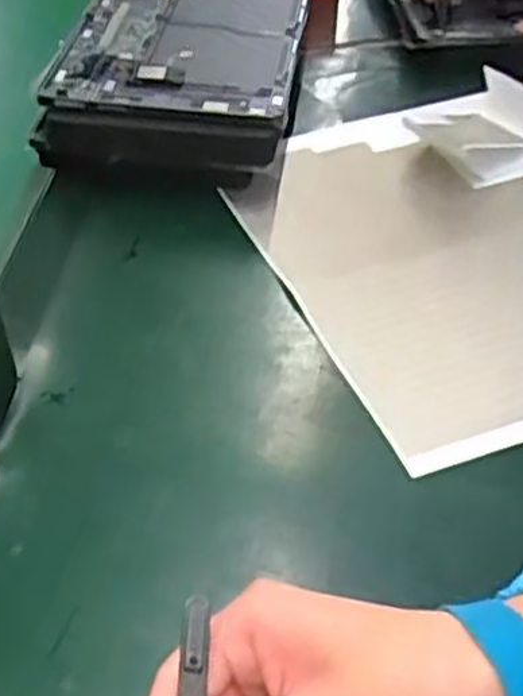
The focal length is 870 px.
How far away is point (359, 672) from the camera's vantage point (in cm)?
28.9

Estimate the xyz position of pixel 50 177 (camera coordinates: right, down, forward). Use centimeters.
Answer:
(-14.5, -11.7, 58.4)

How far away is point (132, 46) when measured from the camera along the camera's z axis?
2.016ft

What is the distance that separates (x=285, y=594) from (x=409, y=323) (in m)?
0.355

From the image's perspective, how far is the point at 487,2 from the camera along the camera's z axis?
0.762 m

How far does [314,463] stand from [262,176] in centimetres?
21.7

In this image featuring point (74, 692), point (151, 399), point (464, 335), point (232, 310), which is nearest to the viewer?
point (74, 692)

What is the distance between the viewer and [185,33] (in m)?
0.647

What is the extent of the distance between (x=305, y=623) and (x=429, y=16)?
1.911 ft

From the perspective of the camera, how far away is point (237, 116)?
0.563 metres

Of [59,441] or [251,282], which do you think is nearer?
[59,441]

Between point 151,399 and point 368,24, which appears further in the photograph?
point 368,24

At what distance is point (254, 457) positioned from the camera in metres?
0.451

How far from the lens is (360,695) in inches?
11.18

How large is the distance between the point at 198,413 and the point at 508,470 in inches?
6.25

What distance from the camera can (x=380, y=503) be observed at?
0.430 m

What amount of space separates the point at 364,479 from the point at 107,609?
0.141 metres

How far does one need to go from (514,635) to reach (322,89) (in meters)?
0.505

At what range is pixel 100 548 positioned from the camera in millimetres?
410

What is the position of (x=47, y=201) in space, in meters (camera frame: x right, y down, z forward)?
(-0.144, -0.098, 0.571)

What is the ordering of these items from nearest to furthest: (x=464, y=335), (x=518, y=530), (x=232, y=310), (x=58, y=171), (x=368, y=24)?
(x=518, y=530) < (x=232, y=310) < (x=58, y=171) < (x=464, y=335) < (x=368, y=24)

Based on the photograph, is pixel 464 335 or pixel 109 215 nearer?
pixel 109 215

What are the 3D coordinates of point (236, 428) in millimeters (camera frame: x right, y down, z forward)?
(-14, 43, 464)
